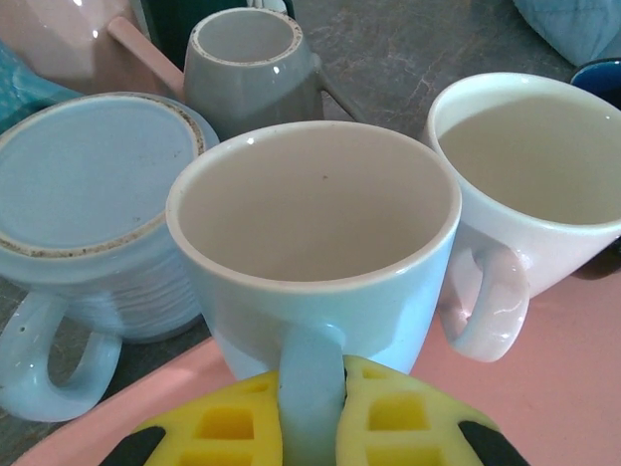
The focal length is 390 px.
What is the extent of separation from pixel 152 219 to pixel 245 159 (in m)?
0.041

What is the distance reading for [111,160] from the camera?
15.9cm

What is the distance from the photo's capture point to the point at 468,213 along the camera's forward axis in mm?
130

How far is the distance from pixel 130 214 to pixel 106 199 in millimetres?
13

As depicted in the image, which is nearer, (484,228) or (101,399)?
(484,228)

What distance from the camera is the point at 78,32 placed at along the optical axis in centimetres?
20.8

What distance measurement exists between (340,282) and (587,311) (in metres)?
0.199

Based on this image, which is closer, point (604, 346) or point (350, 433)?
point (350, 433)

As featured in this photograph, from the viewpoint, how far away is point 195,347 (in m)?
0.185

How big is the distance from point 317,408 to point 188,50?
0.556 feet

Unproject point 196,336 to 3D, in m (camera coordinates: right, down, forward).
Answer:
(-0.059, 0.054, 0.203)

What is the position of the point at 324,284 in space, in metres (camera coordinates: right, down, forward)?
(0.003, 0.011, 0.081)

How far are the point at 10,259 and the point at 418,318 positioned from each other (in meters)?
0.134

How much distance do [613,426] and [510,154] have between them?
0.440 ft

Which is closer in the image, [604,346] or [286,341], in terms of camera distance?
[286,341]

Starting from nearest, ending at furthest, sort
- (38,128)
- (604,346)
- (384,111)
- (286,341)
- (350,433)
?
(350,433) → (286,341) → (38,128) → (604,346) → (384,111)

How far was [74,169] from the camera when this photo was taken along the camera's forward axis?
0.511ft

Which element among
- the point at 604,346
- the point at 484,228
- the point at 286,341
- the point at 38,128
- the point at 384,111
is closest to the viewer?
the point at 286,341

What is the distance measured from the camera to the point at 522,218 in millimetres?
120

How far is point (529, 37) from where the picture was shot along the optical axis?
1.260ft

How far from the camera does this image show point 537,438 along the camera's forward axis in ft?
0.577

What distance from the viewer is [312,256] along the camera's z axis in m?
0.153

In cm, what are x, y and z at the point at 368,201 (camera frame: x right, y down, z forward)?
(2.1, -1.1, 14.2)
